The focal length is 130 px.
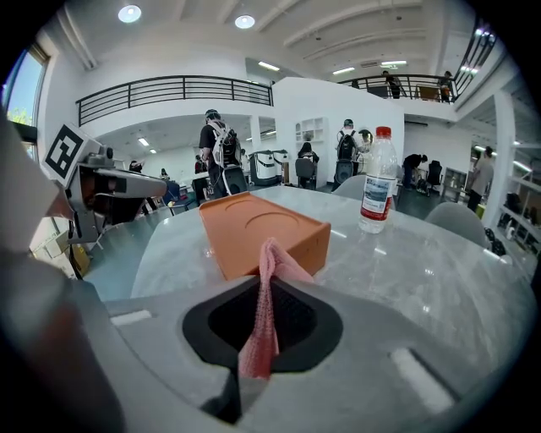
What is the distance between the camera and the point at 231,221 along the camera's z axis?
0.706 feet

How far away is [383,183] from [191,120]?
14.785 feet

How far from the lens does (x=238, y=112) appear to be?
3301 mm

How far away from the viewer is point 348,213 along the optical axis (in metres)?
0.345

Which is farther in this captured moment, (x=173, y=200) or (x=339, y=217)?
(x=173, y=200)

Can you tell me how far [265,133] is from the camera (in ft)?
15.674

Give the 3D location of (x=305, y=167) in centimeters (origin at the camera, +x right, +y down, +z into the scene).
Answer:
(82.8, -99.0, 263.2)

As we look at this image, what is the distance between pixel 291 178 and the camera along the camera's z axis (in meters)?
3.786

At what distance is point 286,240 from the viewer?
0.154 meters

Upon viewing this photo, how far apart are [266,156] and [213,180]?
2454 millimetres

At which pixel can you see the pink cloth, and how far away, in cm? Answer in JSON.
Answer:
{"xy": [265, 279], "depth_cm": 9.8}

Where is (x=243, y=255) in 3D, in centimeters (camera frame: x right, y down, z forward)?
(-2.7, 4.8, 13.9)

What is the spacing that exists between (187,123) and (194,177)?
2829mm

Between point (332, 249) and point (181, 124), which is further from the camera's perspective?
point (181, 124)

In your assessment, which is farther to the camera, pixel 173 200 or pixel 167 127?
pixel 167 127

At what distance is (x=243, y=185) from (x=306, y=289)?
1676 millimetres

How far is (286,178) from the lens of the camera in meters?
3.874

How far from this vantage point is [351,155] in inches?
85.41
